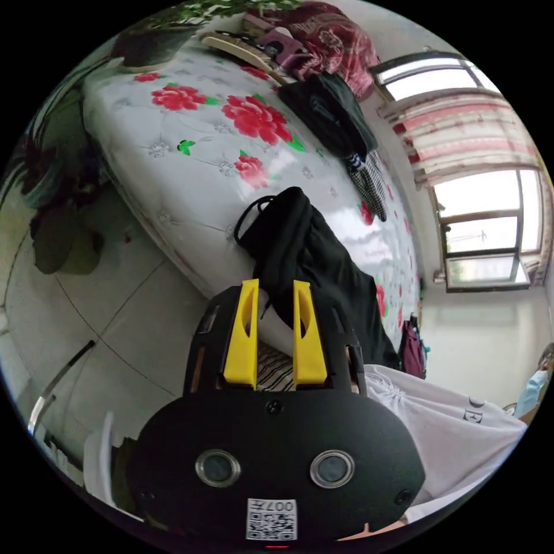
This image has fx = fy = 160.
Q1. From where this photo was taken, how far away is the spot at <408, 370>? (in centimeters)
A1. 81cm

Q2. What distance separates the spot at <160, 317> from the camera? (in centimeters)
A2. 78cm

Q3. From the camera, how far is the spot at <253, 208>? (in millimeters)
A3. 254mm

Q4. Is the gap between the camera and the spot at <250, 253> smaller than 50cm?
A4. Yes

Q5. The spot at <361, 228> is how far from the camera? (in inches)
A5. 21in

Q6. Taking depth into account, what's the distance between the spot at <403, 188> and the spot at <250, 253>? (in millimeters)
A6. 1924mm

